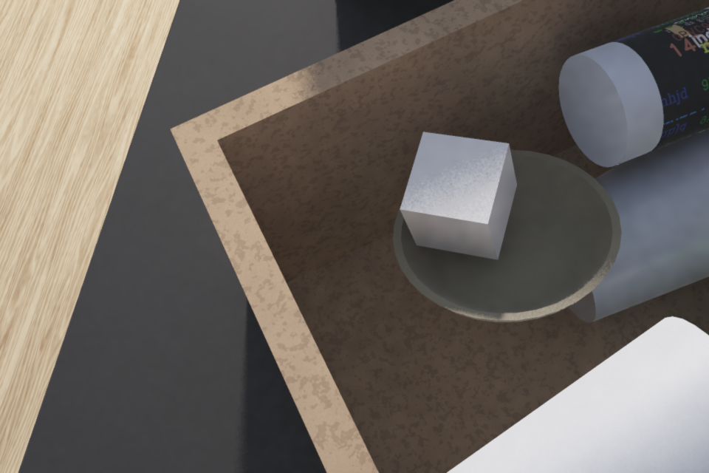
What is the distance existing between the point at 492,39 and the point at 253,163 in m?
0.10

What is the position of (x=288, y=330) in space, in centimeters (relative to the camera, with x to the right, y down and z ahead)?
(-2.0, 2.9, 28.0)

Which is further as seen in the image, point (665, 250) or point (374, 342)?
point (374, 342)

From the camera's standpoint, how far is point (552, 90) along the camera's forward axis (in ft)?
1.27

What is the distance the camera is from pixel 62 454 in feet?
1.30

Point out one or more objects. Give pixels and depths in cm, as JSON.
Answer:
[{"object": "bowl", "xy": [535, 250], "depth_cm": 34.4}]

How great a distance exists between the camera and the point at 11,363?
1097 mm

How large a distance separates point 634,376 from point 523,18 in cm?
14.5

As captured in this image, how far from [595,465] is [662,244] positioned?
0.12m

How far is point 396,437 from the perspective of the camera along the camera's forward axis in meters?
0.38

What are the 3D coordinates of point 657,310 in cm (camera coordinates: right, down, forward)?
(12.9, 3.1, 39.1)

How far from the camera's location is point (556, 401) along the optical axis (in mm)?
272

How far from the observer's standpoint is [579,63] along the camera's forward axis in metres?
0.33

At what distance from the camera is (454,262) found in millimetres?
346

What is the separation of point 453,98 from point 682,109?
86 millimetres

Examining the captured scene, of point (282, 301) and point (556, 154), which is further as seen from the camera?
point (556, 154)

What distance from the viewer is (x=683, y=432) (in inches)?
9.59

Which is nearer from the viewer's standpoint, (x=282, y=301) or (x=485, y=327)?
(x=282, y=301)
